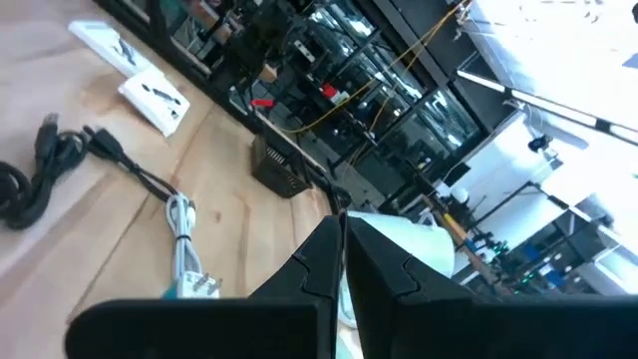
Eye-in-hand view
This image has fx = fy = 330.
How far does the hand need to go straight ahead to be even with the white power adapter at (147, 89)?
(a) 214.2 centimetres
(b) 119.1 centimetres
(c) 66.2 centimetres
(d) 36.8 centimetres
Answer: d
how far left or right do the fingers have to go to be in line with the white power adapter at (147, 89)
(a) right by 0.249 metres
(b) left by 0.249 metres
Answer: b
